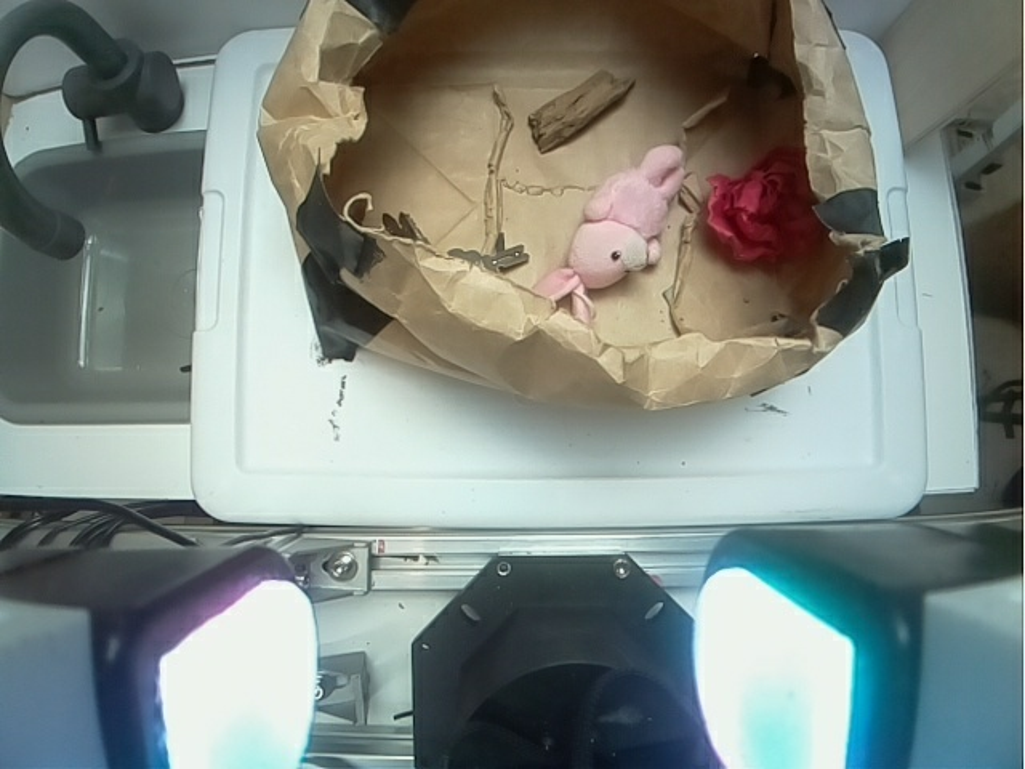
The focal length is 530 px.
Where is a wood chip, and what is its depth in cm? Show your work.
Position in the image: (580, 109)
Endpoints: (532, 137), (628, 79)
Span in pixels = sqrt((628 - 532)^2 + (137 - 79)^2) = 112 px
True span: about 6.5 cm
Distance = focal length * true span / span in pixels = 530 * 6.5 / 112 = 30.8 cm
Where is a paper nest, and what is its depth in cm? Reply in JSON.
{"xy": [482, 321], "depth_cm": 17.9}
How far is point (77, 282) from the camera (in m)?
0.314
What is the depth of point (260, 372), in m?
0.292
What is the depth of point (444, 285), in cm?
17.5
